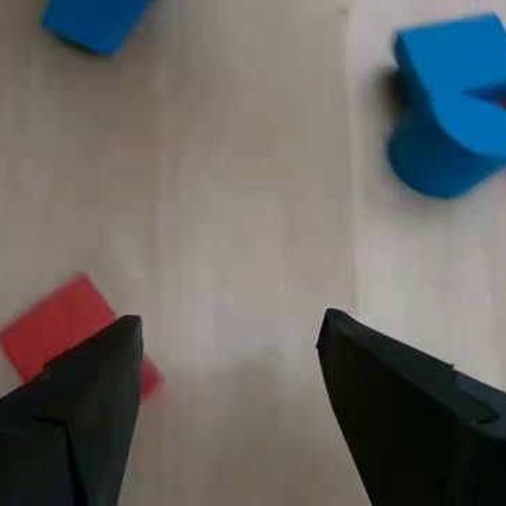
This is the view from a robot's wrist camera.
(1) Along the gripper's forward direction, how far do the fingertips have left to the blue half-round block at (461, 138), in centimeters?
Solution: The fingertips would draw even with the blue half-round block at (461, 138) after a forward move of 4.8cm.
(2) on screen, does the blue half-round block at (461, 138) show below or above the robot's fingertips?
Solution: The blue half-round block at (461, 138) appears above the robot's fingertips in the picture.
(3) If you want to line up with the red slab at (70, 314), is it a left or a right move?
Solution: To reach the red slab at (70, 314), the hand has to go left.
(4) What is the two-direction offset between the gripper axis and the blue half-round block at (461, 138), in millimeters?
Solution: In gripper coordinates, pointing the fingers straight at the blue half-round block at (461, 138) calls for a shift of 72mm to the right and 40mm up.
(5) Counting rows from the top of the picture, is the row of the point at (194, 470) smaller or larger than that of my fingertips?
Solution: The row number is larger for the point at (194, 470).
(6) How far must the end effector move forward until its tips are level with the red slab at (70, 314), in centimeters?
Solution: Moving straight along its axis, the tool tip reaches the level of the red slab at (70, 314) after 1.5cm.
